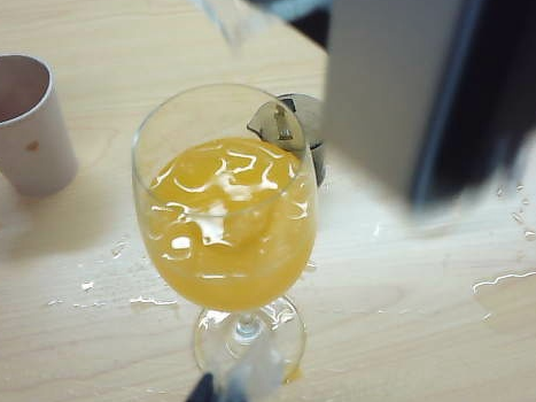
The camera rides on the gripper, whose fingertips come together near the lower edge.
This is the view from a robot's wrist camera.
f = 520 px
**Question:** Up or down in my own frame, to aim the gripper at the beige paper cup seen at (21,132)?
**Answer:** Down.

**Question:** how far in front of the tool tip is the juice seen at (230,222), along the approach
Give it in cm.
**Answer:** 10.5 cm.

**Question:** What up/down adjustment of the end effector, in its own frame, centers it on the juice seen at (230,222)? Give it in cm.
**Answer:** 3.0 cm down.

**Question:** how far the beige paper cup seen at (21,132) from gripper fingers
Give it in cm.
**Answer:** 31.6 cm.

